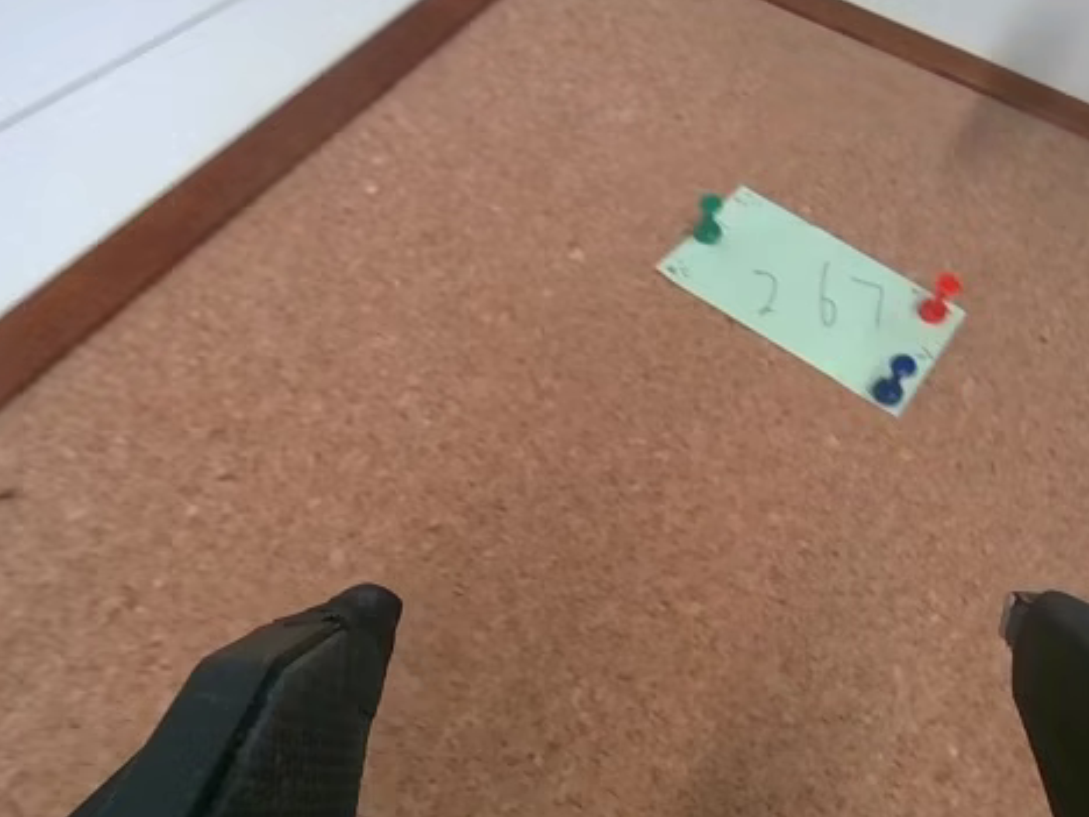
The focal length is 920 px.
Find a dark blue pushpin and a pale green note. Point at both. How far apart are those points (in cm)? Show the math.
Dark blue pushpin: pixel (890, 392), depth ≈ 23.6 cm
Pale green note: pixel (783, 275), depth ≈ 25.3 cm
Offset across the image ≈ 4.3 cm
Depth offset = 25.3 - 23.6 = 1.7 cm
Total distance = sqrt(offset across the image^2 + depth offset^2) = sqrt(4.3^2 + 1.7^2) = 4.6 cm
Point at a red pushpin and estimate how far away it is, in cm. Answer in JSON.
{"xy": [936, 308], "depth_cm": 25.1}
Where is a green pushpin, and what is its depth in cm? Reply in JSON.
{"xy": [708, 229], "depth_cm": 25.5}
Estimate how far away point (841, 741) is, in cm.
18.5
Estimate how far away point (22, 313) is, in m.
0.206
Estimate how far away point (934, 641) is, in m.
0.200
